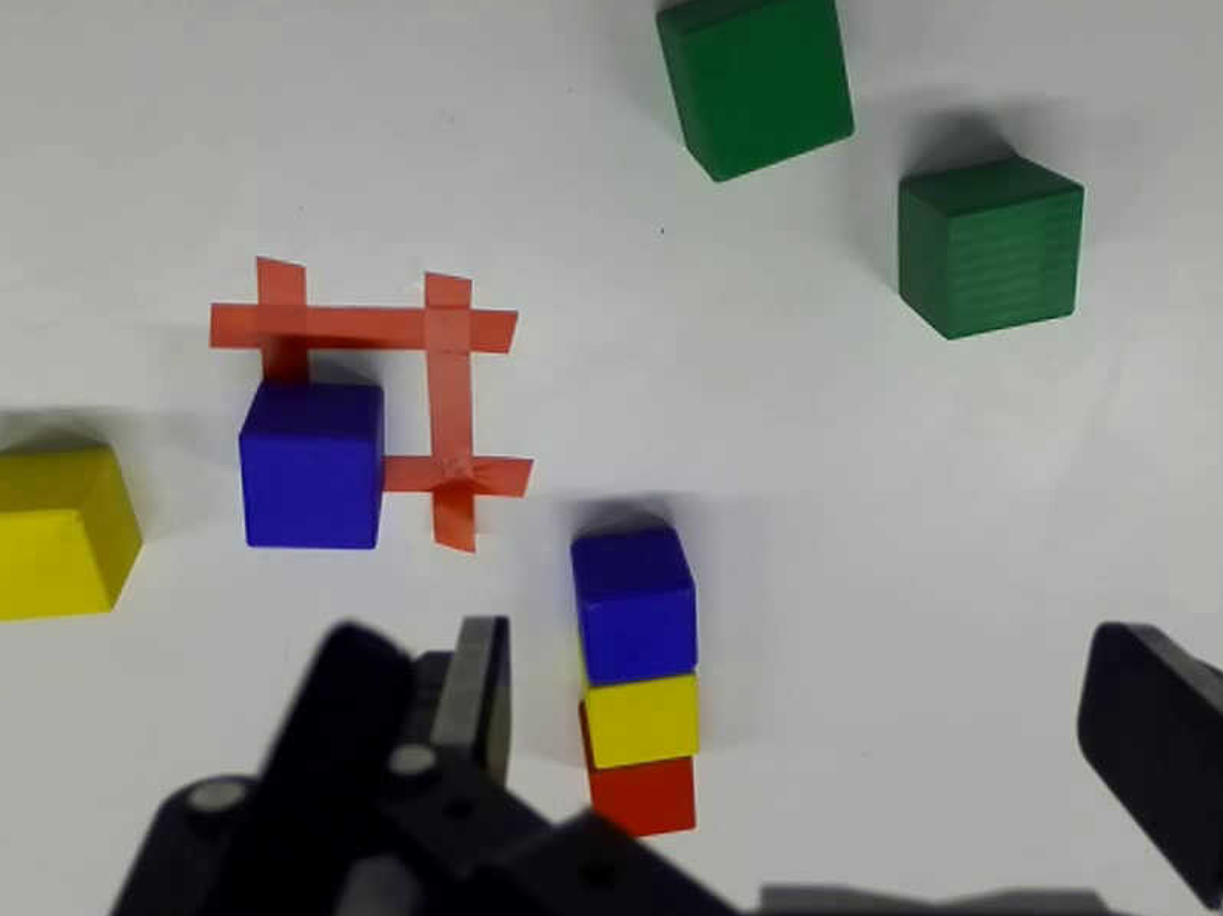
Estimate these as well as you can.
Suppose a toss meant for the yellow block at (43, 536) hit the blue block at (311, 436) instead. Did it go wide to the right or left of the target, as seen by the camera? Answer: right
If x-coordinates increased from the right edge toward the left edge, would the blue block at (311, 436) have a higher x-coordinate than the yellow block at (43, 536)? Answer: no
